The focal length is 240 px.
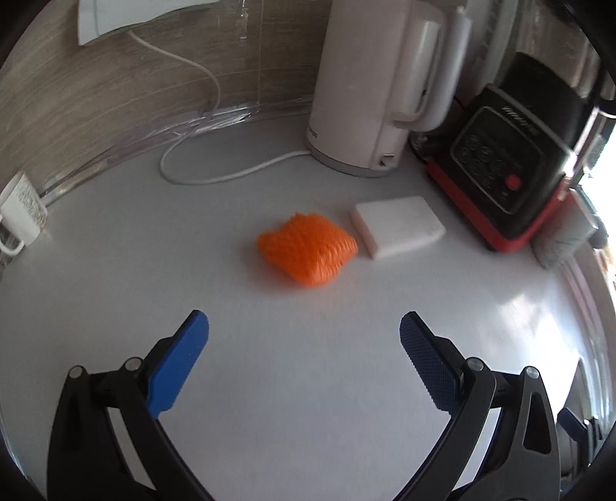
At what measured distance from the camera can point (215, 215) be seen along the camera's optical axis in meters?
0.241

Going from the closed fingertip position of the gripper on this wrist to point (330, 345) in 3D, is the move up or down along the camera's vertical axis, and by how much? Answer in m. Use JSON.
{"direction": "down", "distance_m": 0.041}

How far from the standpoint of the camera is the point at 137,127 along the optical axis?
0.269 m

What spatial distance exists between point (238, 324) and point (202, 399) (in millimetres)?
70

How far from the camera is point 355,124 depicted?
0.246 metres

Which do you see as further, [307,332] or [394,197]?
[394,197]

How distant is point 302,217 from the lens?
0.212 m

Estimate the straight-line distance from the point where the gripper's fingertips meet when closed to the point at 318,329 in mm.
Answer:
63

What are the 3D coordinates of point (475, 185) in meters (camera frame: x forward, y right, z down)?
(0.243, 0.224, -0.086)

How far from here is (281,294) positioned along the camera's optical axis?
200 mm

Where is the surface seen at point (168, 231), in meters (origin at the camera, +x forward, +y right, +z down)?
(0.223, -0.144, -0.021)

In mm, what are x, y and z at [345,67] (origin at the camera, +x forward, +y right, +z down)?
(200, 46, -201)

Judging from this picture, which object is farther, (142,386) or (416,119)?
(416,119)

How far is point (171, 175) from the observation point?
0.266 m

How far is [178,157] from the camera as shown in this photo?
0.966 ft

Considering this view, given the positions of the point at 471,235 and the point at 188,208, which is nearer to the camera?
the point at 188,208

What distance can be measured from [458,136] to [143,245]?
0.415 metres

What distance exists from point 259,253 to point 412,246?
0.158 meters

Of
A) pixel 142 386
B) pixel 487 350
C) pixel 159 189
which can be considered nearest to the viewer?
pixel 142 386

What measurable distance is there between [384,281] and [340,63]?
0.241 metres

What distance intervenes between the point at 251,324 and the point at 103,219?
9.49 inches

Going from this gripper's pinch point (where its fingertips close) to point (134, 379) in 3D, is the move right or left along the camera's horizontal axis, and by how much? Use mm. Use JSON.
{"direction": "left", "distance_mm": 56}

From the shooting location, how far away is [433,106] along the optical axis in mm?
168

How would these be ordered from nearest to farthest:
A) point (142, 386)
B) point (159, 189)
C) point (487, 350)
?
point (142, 386) → point (487, 350) → point (159, 189)

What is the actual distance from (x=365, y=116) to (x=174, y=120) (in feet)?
0.967

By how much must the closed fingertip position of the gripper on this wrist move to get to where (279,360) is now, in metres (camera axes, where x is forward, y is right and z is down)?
(0.039, -0.019, 0.049)

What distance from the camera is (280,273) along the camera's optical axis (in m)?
0.210
